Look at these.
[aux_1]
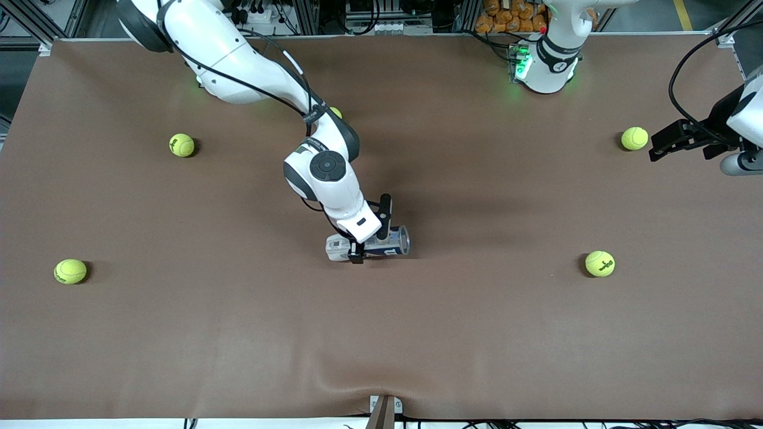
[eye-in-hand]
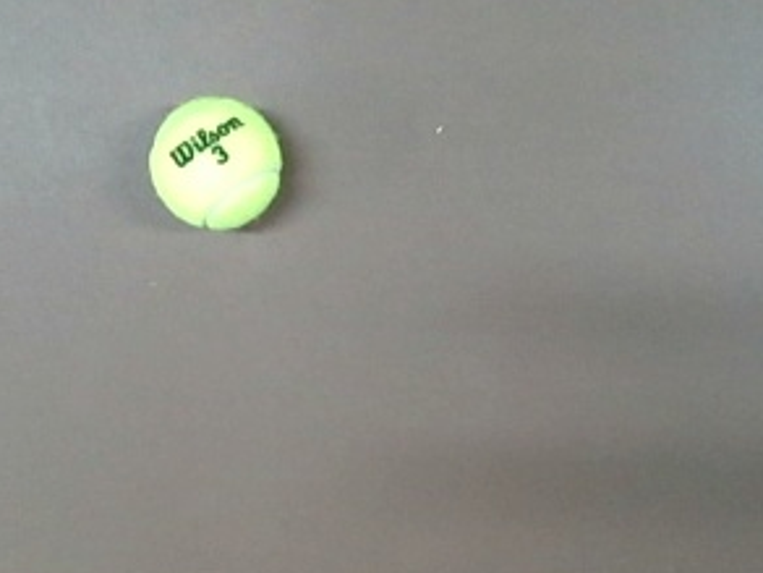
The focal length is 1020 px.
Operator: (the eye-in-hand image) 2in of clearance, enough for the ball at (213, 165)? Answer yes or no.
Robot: No.
